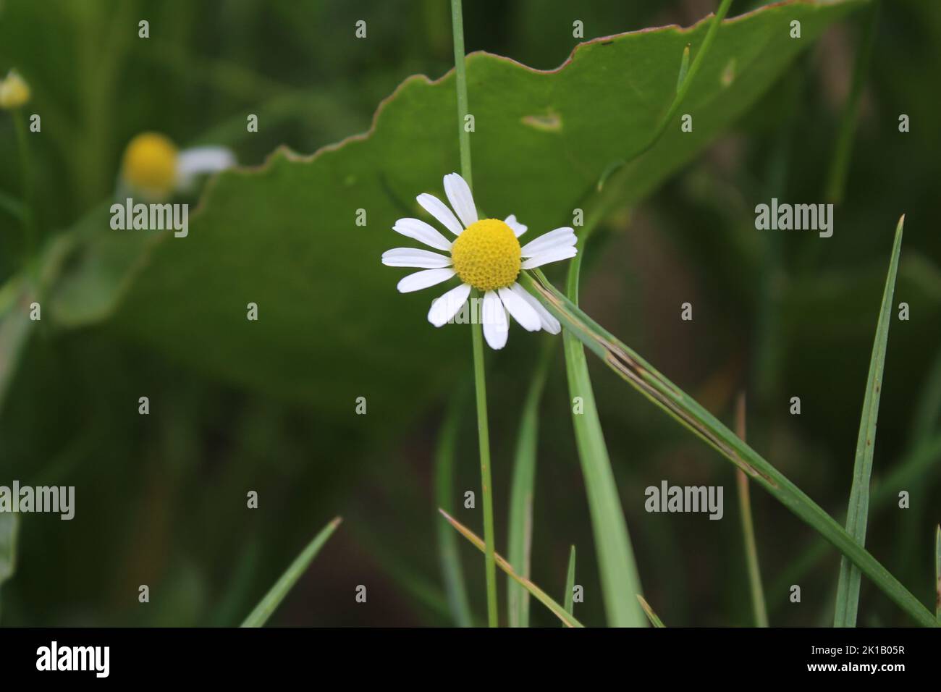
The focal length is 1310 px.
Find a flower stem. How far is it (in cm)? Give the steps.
Position in the image: (485, 470)
Endpoints: (473, 292), (493, 625)
Apparent span = sqrt((493 - 473)^2 + (625 - 292)^2) = 334 px
Physical span: about 3.5 cm
Depth = focal length * physical span / apparent span = 1310 * 3.5 / 334 = 13.7 cm
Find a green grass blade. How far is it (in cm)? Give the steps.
Position in the image: (866, 450)
Endpoints: (841, 625), (903, 216)
Apparent span = sqrt((903 - 841)^2 + (625 - 216)^2) = 414 px
Physical span: about 4.5 cm
Depth = focal length * physical span / apparent span = 1310 * 4.5 / 414 = 14.2 cm
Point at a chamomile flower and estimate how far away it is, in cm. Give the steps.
Position in the image: (478, 262)
Endpoints: (395, 222), (559, 326)
Apparent span = sqrt((559 - 395)^2 + (326 - 222)^2) = 194 px
Physical span: about 2.1 cm
Depth = focal length * physical span / apparent span = 1310 * 2.1 / 194 = 14.2 cm
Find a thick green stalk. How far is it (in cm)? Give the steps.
Position in the image: (717, 436)
Endpoints: (522, 275), (934, 619)
Apparent span = sqrt((934 - 522)^2 + (619 - 275)^2) = 537 px
Physical span: about 5.7 cm
Depth = focal length * physical span / apparent span = 1310 * 5.7 / 537 = 13.9 cm
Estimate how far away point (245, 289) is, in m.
0.205
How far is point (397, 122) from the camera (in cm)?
17.2
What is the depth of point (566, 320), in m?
0.139
